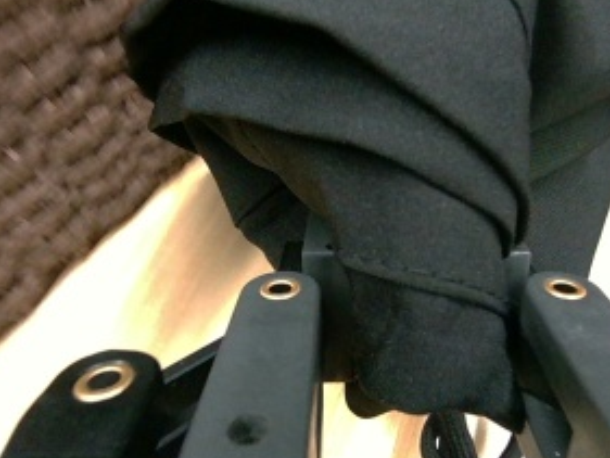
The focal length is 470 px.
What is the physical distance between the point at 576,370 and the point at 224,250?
0.15 m

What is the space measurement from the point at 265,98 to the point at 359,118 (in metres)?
0.02

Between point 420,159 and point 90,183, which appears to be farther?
point 90,183

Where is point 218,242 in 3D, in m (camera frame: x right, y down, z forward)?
(-0.034, 0.005, 0.196)

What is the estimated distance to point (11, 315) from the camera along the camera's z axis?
0.580 ft

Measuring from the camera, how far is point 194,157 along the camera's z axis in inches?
8.45

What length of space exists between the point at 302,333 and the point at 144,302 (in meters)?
0.13

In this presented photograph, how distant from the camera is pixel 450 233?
78 mm

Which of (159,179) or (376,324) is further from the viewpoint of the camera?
(159,179)

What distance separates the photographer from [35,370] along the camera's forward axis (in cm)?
17.3

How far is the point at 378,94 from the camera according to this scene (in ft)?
0.26

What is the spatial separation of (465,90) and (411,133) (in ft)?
0.04

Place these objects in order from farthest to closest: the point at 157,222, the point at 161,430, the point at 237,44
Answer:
1. the point at 157,222
2. the point at 237,44
3. the point at 161,430

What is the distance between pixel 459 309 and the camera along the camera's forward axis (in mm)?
79

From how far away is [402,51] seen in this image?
0.248ft

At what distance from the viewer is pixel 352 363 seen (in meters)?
0.09

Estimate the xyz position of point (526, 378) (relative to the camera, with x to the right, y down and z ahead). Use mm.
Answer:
(39, 26, 78)
